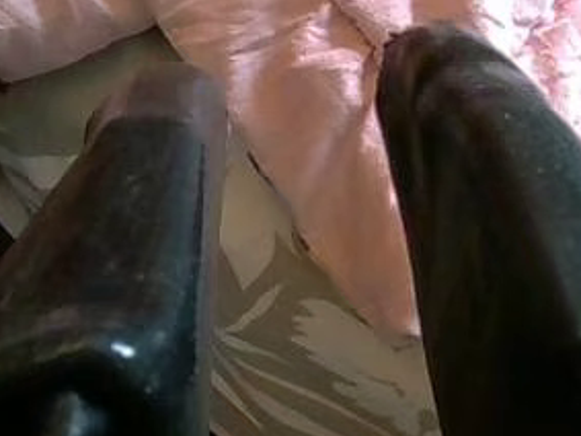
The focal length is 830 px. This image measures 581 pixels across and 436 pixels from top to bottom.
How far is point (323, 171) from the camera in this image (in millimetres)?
254

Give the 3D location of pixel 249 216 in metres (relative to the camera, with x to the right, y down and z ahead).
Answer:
(-0.015, 0.000, 0.284)

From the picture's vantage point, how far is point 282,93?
0.844ft

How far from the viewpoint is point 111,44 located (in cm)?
28.4

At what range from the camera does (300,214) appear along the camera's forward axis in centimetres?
26.4

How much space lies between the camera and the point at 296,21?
25.4cm

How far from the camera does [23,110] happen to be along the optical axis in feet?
1.00

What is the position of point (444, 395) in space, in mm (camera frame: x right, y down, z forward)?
(16, 19, 87)

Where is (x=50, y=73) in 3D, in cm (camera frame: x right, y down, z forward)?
(-8.7, -5.2, 29.2)

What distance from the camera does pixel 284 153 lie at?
0.26m

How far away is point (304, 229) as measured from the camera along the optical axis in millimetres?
264

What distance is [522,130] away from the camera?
0.07 metres
